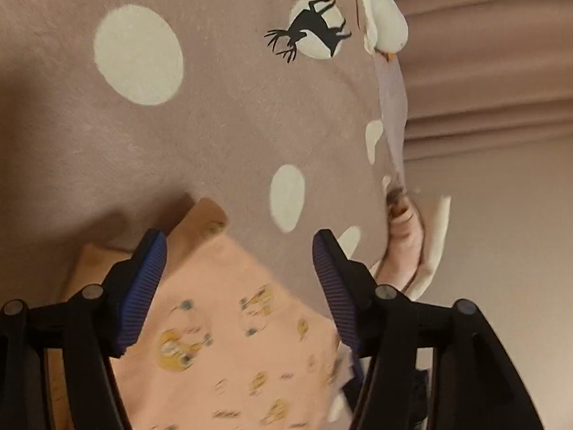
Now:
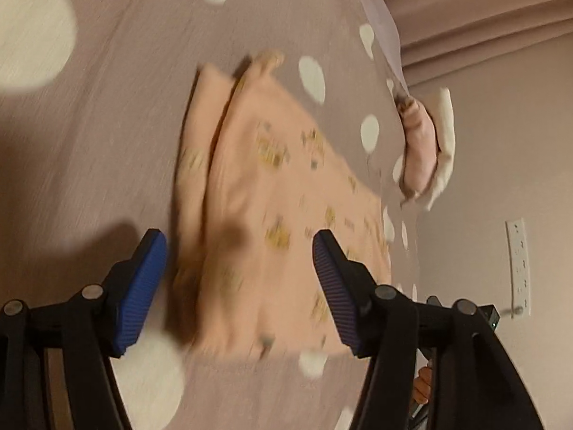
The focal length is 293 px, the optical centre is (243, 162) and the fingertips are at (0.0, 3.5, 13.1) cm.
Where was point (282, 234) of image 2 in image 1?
out of view
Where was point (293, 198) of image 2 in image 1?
[205, 389]
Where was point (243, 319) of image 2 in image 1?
out of view
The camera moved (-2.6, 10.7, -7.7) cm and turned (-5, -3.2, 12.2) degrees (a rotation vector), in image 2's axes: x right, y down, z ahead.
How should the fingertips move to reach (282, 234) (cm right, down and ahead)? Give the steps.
In image 1: out of view, so can't triangulate
Estimated depth ≈ 21.0 cm
Right of the camera ≈ 2.9 cm
Down from the camera ≈ 5.3 cm
Offset = (right, down, depth) - fingertips = (2.9, 5.3, 21.0) - (0.0, 3.5, 13.1) = (2.9, 1.8, 7.9) cm
Is that point where the fingertips would close? no
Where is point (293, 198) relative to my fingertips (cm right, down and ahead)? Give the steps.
In image 1: (205, 389)
Lens distortion: too large to triangulate
Estimated depth ≈ 25.1 cm
Right of the camera ≈ 4.4 cm
Down from the camera ≈ 3.2 cm
Offset = (right, down, depth) - fingertips = (4.4, 3.2, 25.1) - (0.0, 3.5, 13.1) = (4.4, -0.3, 12.0) cm
Is that point where the fingertips would close? no
